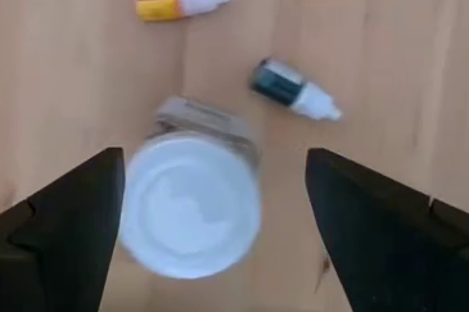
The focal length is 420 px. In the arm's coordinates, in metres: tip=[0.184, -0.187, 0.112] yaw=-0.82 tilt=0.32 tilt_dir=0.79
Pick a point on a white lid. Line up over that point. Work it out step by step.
White lid: pixel (190, 203)
Spot straight below the gripper: (214, 157)
Offset right in the picture ≈ -0.007 m
Offset up in the picture ≈ -0.015 m
Picture right, in the arm's axes = (cos(yaw), sin(yaw)) = (cos(-0.82), sin(-0.82)) = (0.682, -0.731)
Picture up, in the arm's axes = (-sin(yaw), cos(yaw)) = (0.731, 0.682)
Move = offset right × picture right + offset up × picture up = -0.007 × (0.682, -0.731) + (-0.015) × (0.731, 0.682) = (-0.016, -0.005) m
New position = tip + move = (0.184, -0.187) + (-0.016, -0.005) = (0.168, -0.192) m
Length of the move = √((-0.016)² + (-0.005)²) = 0.017 m
Lined up before moving (within 0.02 m)? 0.017 < 0.02, so yes
